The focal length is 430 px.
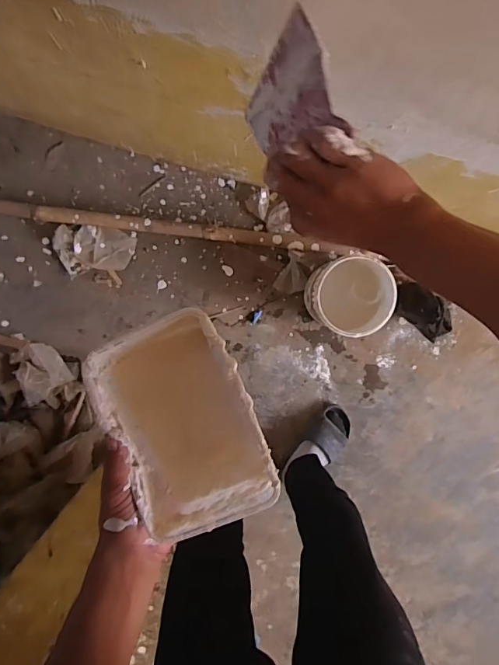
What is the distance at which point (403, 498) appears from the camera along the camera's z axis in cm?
118.6

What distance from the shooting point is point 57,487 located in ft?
3.559

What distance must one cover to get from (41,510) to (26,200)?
77.2cm

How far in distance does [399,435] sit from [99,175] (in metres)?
1.047

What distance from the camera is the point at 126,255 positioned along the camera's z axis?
1.113 metres

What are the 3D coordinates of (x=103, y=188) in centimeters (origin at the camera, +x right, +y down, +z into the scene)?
(-37.0, -36.5, 110.0)

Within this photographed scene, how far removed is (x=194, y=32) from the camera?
48.0cm

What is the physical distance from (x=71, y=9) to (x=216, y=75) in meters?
0.179

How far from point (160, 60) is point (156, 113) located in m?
0.218

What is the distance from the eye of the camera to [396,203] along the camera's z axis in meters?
0.334

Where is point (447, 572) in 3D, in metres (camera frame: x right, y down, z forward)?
(0.558, 0.678, 1.207)

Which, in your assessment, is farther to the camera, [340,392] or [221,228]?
[340,392]

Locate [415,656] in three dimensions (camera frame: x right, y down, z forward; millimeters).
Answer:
(210, 412, 539)

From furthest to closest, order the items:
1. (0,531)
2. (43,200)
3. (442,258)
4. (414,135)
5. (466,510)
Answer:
(466,510), (43,200), (0,531), (414,135), (442,258)

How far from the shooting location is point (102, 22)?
521mm

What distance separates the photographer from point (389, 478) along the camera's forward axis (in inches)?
46.58

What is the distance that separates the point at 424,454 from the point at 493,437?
261mm

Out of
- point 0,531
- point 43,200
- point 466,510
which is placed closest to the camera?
point 0,531

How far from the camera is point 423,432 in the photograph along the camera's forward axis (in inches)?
46.52

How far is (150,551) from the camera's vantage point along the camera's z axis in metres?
0.372

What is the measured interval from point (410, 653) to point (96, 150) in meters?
1.176

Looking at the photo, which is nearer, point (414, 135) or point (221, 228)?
point (414, 135)

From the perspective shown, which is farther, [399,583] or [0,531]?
[399,583]
